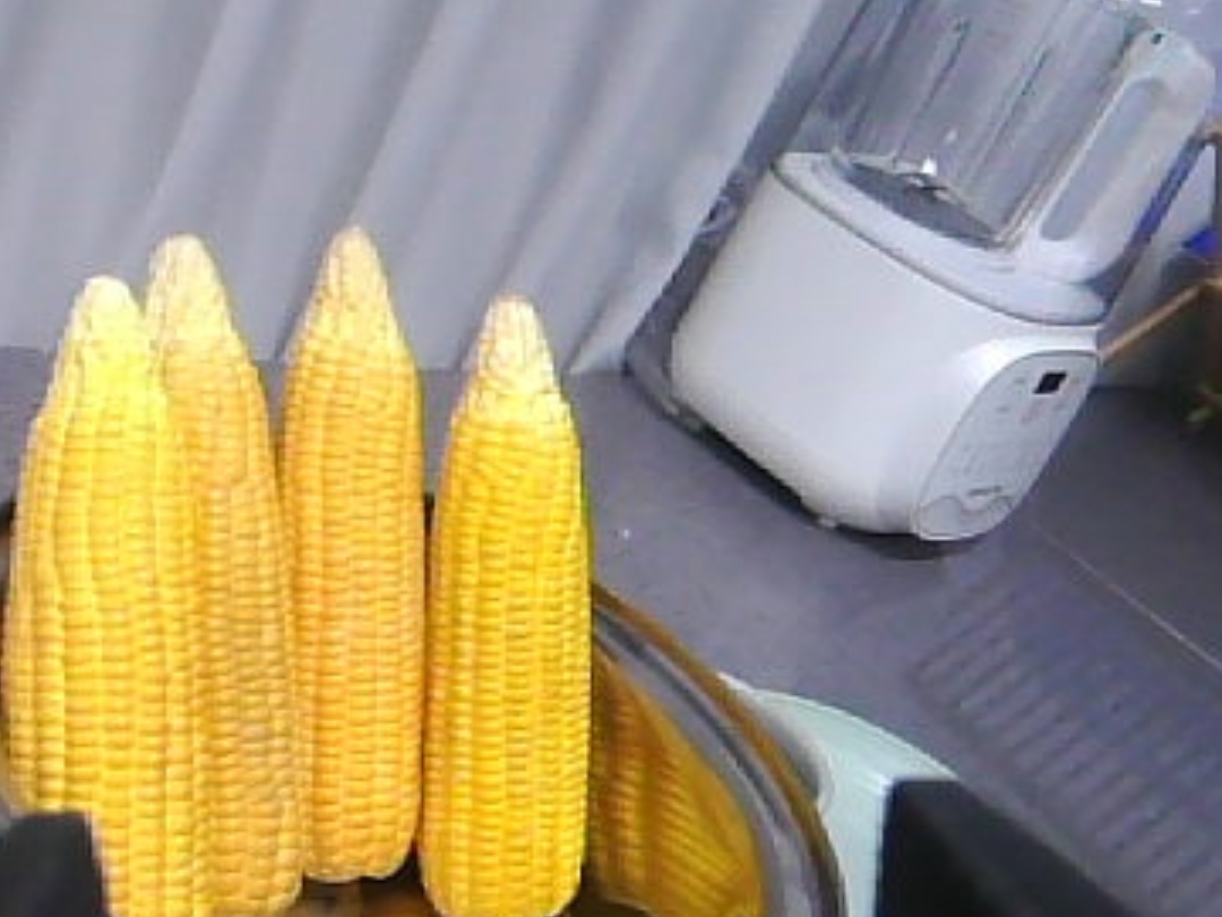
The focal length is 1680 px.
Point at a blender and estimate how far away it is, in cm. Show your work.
Position in the image: (884, 337)
Opposite edges: (805, 119), (1115, 296)
Size in pixels = √((1115 − 805)² + (296 − 119)²) = 357 px
Actual size ≈ 21.3 cm
Distance = focal length × actual size / size in pixels = 1680 × 21.3 / 357 = 100.2 cm
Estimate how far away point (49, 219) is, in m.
0.775
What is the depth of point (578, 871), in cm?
48.8
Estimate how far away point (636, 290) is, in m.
1.041
